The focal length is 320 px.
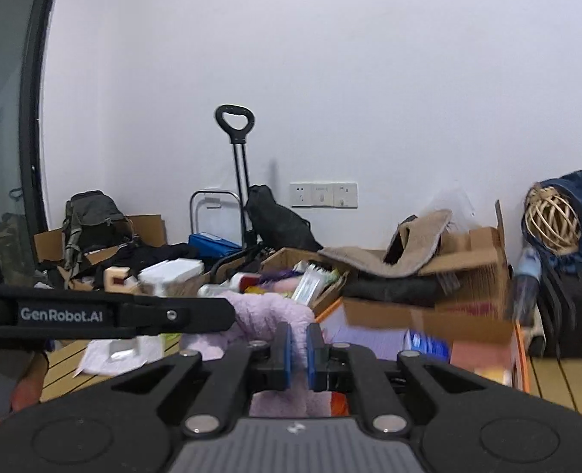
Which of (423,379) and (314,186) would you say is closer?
(423,379)

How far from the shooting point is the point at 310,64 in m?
1.028

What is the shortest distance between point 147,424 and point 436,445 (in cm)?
5.6

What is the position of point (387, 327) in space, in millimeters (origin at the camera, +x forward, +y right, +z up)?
(527, 170, -159)

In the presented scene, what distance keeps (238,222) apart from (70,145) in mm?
1190

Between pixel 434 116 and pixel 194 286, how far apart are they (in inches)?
33.67

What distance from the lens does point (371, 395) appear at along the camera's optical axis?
0.066 meters

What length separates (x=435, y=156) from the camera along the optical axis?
0.919m

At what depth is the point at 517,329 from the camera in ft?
1.248

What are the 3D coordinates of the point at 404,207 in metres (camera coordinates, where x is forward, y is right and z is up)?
(1.003, 0.373, 0.099)

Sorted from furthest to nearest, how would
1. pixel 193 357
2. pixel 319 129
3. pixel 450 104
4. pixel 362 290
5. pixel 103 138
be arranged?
pixel 103 138 → pixel 319 129 → pixel 450 104 → pixel 362 290 → pixel 193 357

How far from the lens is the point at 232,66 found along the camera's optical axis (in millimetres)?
1162

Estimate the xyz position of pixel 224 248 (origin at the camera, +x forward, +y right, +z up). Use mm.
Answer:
(1222, -259, -47)

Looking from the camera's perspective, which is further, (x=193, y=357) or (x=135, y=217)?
(x=135, y=217)

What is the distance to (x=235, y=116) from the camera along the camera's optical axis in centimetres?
109.6

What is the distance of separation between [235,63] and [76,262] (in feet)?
3.601

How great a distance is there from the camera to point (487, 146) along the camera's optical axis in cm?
83.2

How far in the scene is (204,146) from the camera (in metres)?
1.303

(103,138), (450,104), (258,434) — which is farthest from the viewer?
(103,138)

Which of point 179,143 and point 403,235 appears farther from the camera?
point 179,143

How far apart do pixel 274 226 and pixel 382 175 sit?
39.5cm

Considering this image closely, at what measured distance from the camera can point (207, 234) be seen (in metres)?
1.392

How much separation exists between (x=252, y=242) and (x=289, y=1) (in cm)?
94.2
